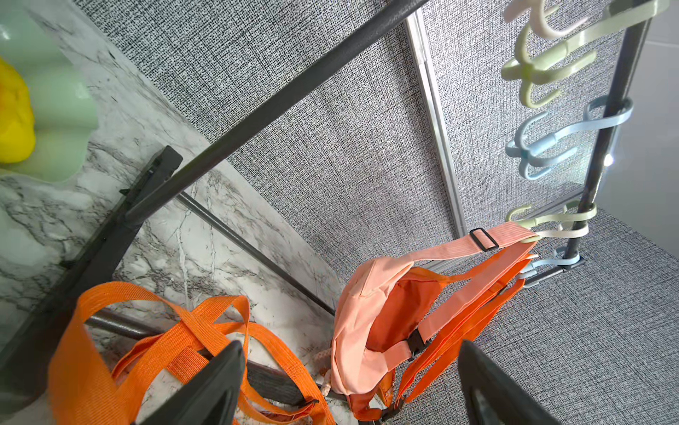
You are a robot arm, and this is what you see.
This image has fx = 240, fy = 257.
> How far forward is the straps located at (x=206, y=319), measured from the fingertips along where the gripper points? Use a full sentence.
Depth-wise, along the approach, the straps located at (x=206, y=319) lie in front of the fingers by 4.7 inches.
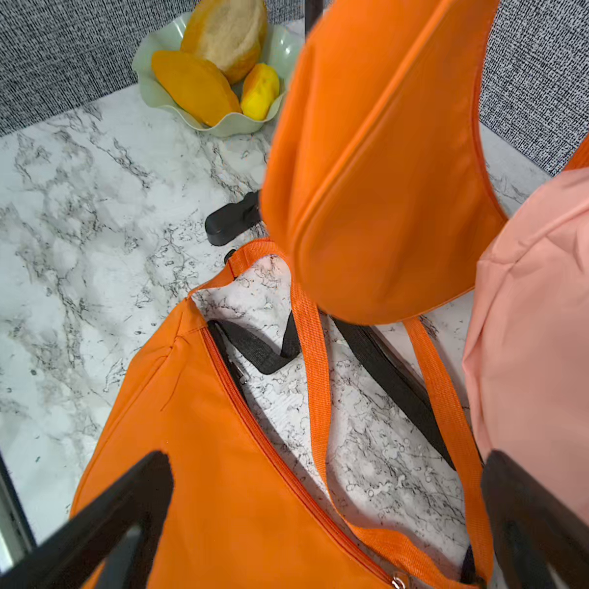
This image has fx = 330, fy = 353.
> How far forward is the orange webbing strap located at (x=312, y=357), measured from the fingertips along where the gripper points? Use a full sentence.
Depth-wise, along the approach, the orange webbing strap located at (x=312, y=357) lies in front of the fingers by 8.3 inches.
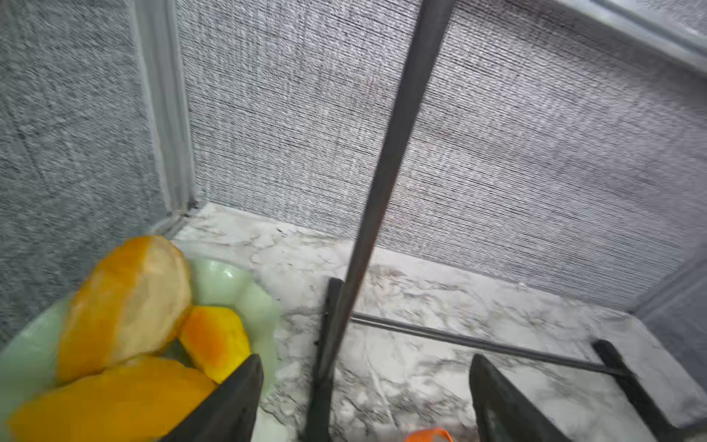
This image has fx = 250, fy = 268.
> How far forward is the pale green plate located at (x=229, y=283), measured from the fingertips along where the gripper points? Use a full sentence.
Depth-wise, along the approach, the pale green plate located at (x=229, y=283) lies in front of the fingers by 7.8 inches.
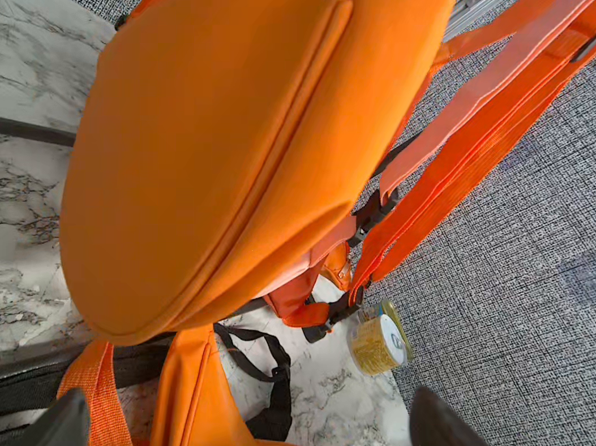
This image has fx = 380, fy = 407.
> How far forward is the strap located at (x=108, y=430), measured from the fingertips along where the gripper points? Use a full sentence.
Depth-wise, along the approach, the strap located at (x=108, y=430) lies in front of the fingers by 3.6 inches.
